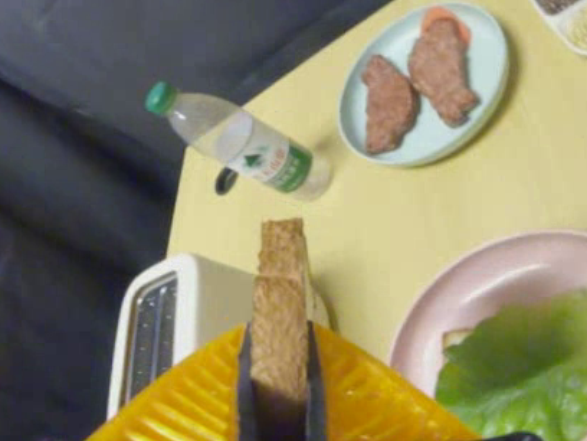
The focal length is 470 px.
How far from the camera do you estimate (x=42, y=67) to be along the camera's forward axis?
2.544 feet

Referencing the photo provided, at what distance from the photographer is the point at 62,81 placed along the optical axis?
31.79 inches

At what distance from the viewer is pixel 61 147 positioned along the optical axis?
825 millimetres

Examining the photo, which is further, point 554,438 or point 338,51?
point 338,51

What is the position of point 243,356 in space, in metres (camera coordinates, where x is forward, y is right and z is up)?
(0.129, -0.014, -0.045)

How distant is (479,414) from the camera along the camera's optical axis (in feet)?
0.937

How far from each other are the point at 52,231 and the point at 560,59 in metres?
0.858

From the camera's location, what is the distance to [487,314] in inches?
13.06

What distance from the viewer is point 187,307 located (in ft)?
1.072

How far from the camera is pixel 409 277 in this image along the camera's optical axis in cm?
41.3

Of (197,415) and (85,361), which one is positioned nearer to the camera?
(197,415)

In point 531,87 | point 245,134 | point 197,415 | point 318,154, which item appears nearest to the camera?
point 197,415

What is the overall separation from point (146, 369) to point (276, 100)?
52.7 centimetres

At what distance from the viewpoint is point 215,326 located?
328 mm

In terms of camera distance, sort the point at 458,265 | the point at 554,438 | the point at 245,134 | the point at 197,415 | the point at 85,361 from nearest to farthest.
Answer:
the point at 197,415, the point at 554,438, the point at 458,265, the point at 245,134, the point at 85,361

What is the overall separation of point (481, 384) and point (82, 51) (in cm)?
85.0

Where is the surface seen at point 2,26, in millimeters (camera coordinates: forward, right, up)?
(696, -556, 392)

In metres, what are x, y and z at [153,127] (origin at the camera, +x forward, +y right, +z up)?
(0.923, -0.289, 0.212)

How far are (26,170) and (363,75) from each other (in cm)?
64.0

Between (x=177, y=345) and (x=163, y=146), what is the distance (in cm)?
74.0

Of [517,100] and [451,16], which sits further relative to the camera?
[451,16]

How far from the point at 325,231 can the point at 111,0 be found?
581 millimetres

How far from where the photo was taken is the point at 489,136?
406 mm
